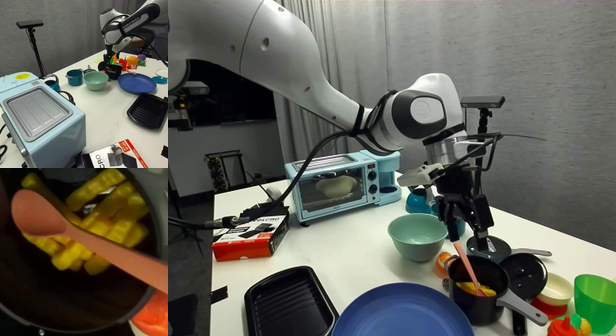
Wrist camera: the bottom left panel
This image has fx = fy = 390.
please estimate depth for pixel (43, 197)
=> Approximately 27.4 cm.
what's the real distance pixel (43, 197) to the spoon located at (104, 247)
=> Approximately 7.4 cm.
I want to know how far the spoon located at (104, 247) is from the camera.
=> Approximately 22.3 cm.
How far back from the lens is pixel (123, 194)?
=> Approximately 26.5 cm.
Give the depth of pixel (142, 264) relative to the camera.
=> Approximately 20.6 cm.
Estimate the camera's range to pixel (92, 204).
=> Approximately 28.2 cm.
